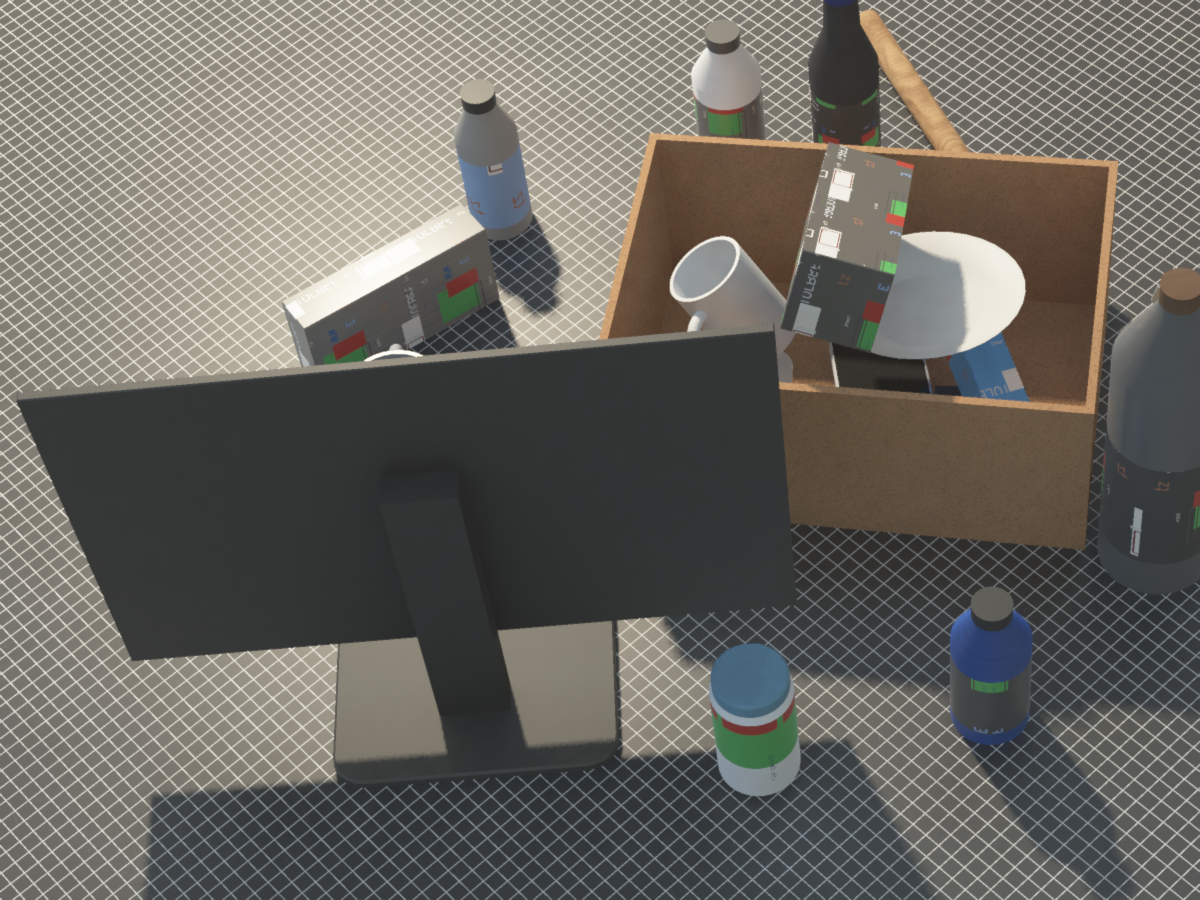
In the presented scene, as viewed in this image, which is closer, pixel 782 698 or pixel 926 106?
pixel 782 698

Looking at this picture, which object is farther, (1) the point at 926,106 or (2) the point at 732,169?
(1) the point at 926,106

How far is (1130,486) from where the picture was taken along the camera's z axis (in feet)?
6.259

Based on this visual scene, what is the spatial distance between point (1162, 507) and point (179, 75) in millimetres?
1082

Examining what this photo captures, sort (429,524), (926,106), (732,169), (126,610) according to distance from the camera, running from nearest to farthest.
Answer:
1. (429,524)
2. (126,610)
3. (732,169)
4. (926,106)

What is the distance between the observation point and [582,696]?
1.983 m

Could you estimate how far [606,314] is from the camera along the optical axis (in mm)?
2009

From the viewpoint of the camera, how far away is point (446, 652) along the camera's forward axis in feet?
6.295

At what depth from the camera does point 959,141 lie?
2287 millimetres

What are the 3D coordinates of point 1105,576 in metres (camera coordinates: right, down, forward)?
(0.394, 0.099, 2.012)

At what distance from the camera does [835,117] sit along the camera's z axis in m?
2.214

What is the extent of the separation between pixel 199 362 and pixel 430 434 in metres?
0.550

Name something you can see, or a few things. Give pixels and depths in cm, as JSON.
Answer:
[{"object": "bottle", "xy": [491, 163], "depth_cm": 223.0}, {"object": "box", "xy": [849, 248], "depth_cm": 192.0}]

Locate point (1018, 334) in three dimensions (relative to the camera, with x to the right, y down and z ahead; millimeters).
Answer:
(352, -97, 2170)

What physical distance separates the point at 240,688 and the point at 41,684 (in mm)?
163

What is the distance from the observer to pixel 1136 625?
1981 millimetres

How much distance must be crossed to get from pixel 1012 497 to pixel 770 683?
284 mm

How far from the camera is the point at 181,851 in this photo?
1947 mm
